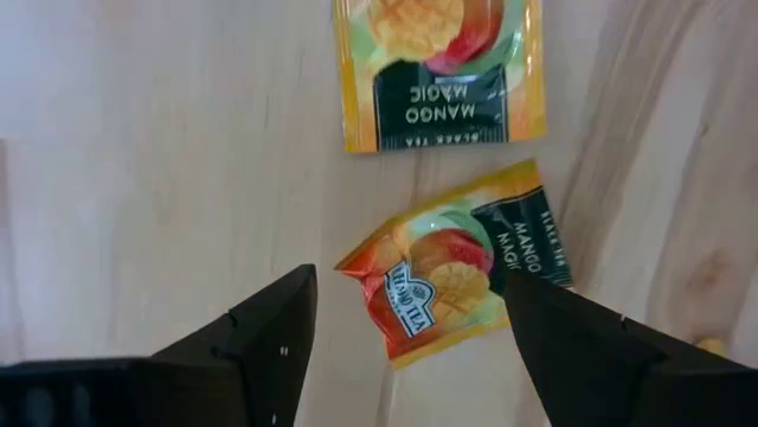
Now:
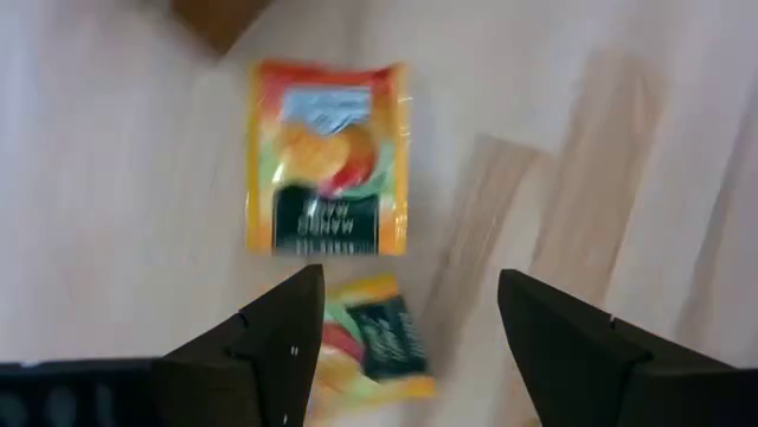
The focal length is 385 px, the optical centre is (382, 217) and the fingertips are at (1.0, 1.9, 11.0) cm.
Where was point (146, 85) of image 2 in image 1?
out of view
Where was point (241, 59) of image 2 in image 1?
out of view
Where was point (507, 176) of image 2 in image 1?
[666, 31]
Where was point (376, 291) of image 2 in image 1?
[508, 185]
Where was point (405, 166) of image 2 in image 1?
[538, 22]
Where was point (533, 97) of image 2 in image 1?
out of view
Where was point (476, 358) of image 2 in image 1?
[622, 263]
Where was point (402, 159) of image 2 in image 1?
[533, 13]
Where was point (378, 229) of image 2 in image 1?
[507, 110]
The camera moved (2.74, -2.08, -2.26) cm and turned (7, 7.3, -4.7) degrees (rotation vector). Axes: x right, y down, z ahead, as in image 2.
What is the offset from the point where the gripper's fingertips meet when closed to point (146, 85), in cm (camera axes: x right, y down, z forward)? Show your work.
In image 1: out of view, so can't triangulate
Depth: about 14.4 cm
Right of the camera = (x - centre x) * depth / focal length = (146 - 382) * 14.4 / 385 = -8.8 cm
Down from the camera = (y - centre y) * depth / focal length = (85 - 217) * 14.4 / 385 = -4.9 cm
Offset = (right, down, depth) - fingertips = (-8.8, -4.9, 14.4) - (1.0, 1.9, 11.0) = (-9.8, -6.8, 3.4) cm
Between the fingers? no
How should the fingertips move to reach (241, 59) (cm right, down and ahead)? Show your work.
In image 1: out of view, so can't triangulate
Depth: about 14.7 cm
Right of the camera = (x - centre x) * depth / focal length = (241 - 382) * 14.7 / 385 = -5.4 cm
Down from the camera = (y - centre y) * depth / focal length = (59 - 217) * 14.7 / 385 = -6.0 cm
Offset = (right, down, depth) - fingertips = (-5.4, -6.0, 14.7) - (1.0, 1.9, 11.0) = (-6.4, -7.9, 3.7) cm
Between the fingers? no
